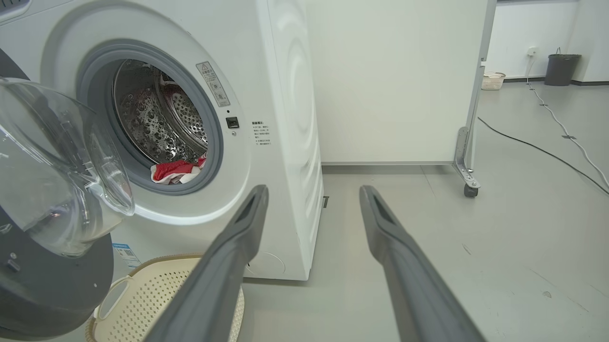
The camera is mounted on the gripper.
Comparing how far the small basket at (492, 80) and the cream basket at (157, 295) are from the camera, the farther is the small basket.
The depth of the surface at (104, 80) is 498 mm.
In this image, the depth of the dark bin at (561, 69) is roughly 2106 mm.
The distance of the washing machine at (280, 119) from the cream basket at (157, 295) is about 580 mm.
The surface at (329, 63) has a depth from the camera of 912 mm.
